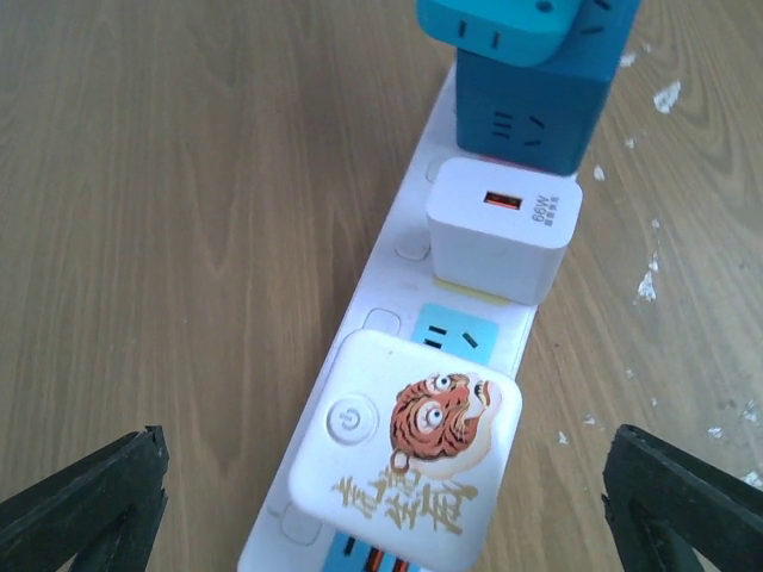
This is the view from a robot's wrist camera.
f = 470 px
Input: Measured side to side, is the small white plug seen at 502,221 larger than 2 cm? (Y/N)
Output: Y
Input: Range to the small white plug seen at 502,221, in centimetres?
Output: 15.8 cm
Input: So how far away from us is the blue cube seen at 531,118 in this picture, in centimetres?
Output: 19.2 cm
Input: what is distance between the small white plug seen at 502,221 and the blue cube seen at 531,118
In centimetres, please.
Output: 6.2 cm
